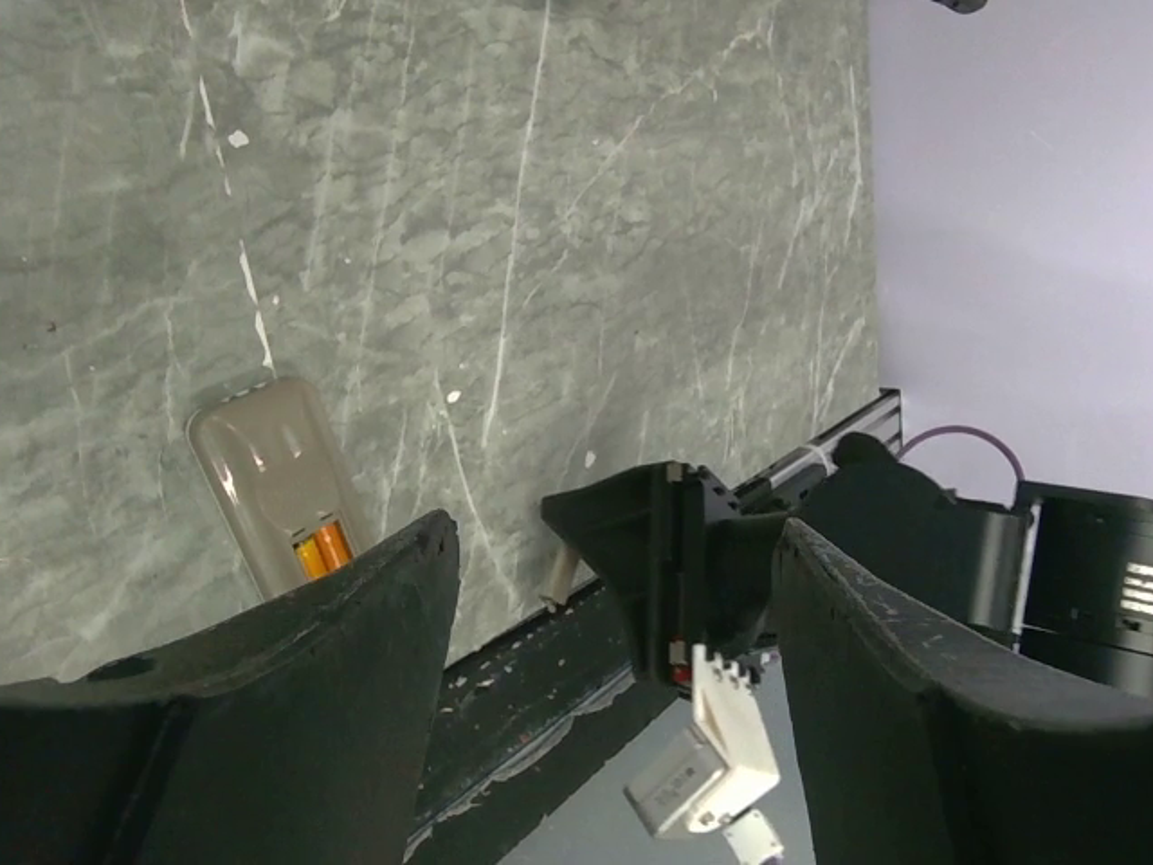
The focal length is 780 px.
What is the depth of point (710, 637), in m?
0.321
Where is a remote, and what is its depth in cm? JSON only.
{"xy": [271, 476], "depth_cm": 29.3}
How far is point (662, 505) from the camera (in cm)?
35.0
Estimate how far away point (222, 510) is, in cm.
30.2
